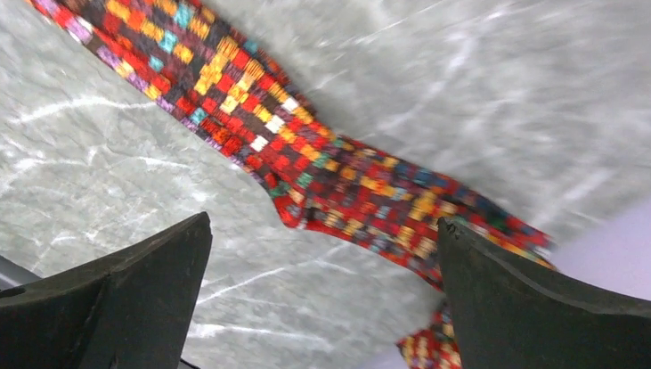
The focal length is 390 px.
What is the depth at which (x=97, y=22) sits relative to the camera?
16.0 cm

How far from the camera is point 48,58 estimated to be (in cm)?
17.5

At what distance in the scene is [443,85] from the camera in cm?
19.8

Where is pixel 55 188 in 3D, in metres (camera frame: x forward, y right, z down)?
(0.208, -0.143, 0.002)

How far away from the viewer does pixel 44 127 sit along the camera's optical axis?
7.50 inches

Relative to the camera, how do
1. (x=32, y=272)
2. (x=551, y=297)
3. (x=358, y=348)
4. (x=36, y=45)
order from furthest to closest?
(x=358, y=348)
(x=32, y=272)
(x=36, y=45)
(x=551, y=297)

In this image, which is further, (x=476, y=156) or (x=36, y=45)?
(x=476, y=156)

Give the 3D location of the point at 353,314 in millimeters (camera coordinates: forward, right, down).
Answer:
(279, 21, 93)

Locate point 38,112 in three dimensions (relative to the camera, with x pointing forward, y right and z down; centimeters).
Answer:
(18.7, -13.7, -3.4)

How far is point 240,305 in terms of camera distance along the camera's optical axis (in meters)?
0.263

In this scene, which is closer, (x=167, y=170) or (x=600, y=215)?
(x=167, y=170)

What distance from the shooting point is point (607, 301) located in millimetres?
68

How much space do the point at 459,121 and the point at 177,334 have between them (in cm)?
16.9

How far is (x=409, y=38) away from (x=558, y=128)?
0.107 meters

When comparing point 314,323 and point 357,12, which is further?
point 314,323

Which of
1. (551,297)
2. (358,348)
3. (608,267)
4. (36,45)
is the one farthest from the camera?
(358,348)

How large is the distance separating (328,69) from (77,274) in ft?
0.450

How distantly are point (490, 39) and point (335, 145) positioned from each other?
0.306 feet

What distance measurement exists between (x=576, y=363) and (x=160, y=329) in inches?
3.96

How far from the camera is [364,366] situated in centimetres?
31.7

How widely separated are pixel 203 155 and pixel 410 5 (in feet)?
0.418

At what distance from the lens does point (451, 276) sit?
12.6 cm

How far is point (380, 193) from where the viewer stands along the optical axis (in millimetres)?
217
